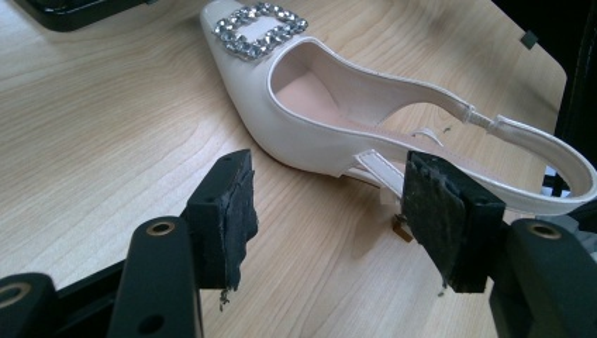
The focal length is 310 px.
the surface at (334,278) vs the surface at (409,27), which is further away The surface at (409,27).
Where along the depth axis is the surface at (134,66), counting from the camera? Answer in millimeters. Approx. 194 millimeters.
Which sits closer to the camera, the surface at (86,233) or the surface at (323,183), in this frame? The surface at (86,233).
Please tell me the depth of the surface at (541,141) as seen from the camera. Answer in millimeters. Approx. 140 millimeters.
The surface at (521,126): more than 92 millimeters from the lens or not? Yes.
Between the surface at (323,183) and the surface at (409,27), what's the distance? Answer in millimeters. Approx. 236 millimeters.
How far is the surface at (86,233) located from the surface at (521,126)? Answer in millimeters. Approx. 217 millimeters.
